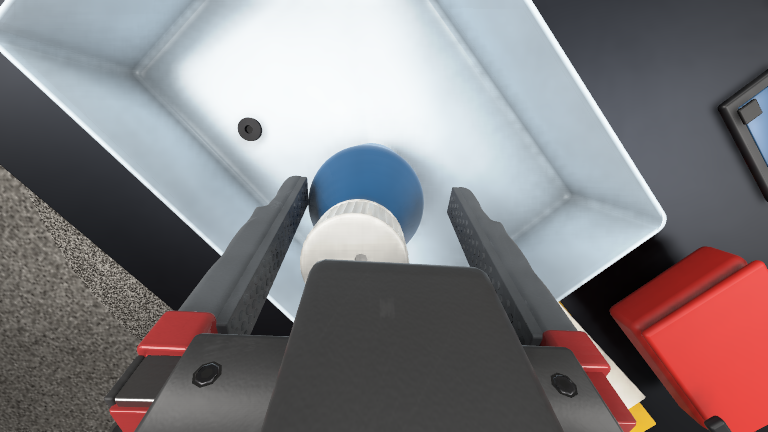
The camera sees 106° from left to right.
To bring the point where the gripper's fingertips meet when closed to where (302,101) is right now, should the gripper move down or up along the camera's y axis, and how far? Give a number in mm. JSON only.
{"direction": "up", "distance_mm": 99}

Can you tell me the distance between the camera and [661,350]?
280 millimetres

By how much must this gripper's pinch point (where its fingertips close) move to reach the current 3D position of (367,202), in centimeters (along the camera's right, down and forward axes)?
(-0.3, 0.7, -6.5)

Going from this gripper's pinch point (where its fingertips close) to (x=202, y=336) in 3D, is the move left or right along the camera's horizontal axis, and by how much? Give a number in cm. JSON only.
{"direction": "left", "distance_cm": 3.4}

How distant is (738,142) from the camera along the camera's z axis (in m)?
0.299

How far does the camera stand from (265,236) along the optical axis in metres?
0.109

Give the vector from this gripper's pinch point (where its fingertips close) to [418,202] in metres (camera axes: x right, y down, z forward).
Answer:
(0.021, 0.005, -0.007)

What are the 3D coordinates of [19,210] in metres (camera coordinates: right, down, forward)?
(-1.450, -0.022, 1.166)

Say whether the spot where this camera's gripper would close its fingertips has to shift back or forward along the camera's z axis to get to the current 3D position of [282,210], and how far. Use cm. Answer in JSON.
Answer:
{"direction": "back", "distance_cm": 4.1}

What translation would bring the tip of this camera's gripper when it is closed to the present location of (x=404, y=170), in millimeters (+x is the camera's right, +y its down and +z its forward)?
(14, -13, -9)

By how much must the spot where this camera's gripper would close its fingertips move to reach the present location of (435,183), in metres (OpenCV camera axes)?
(0.056, -0.022, 0.137)

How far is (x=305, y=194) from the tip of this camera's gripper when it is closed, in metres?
0.041

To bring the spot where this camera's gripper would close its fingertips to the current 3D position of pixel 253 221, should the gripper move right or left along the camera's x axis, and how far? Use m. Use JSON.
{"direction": "left", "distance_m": 0.050}

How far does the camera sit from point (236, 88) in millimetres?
280

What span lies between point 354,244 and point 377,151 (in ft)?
0.278

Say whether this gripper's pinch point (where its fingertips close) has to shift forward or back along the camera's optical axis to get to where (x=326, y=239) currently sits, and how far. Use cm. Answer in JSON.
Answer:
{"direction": "back", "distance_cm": 8.1}

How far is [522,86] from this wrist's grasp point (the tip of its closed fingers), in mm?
166

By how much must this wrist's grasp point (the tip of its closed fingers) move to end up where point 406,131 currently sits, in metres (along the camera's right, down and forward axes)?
(0.025, -0.072, 0.124)

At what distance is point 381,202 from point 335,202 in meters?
0.020
